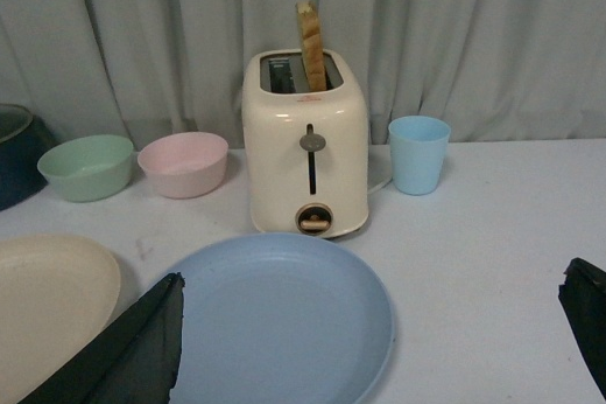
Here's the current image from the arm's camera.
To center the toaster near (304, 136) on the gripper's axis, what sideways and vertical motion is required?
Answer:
Left by 2.0 cm / down by 12.0 cm
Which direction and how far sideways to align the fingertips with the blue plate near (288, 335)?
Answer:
Left by 3.3 cm
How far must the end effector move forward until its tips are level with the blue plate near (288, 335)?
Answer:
20.2 cm
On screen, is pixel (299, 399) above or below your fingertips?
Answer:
Below
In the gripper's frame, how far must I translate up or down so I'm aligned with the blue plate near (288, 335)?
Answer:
Down by 25.6 cm
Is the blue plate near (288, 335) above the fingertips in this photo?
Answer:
No
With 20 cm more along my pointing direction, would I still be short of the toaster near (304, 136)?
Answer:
Yes
